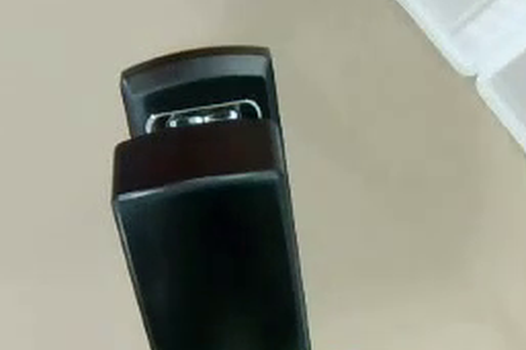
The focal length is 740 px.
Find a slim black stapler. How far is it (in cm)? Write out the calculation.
Location: (211, 314)
Edge pixels: (142, 317), (304, 293)
Apparent span = sqrt((304 - 142)^2 + (317 - 293)^2) = 164 px
True span ≈ 2.6 cm
Distance = focal length * true span / apparent span = 740 * 2.6 / 164 = 11.7 cm
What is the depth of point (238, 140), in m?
0.112
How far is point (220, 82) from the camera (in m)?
0.139
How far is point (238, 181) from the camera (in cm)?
10.7
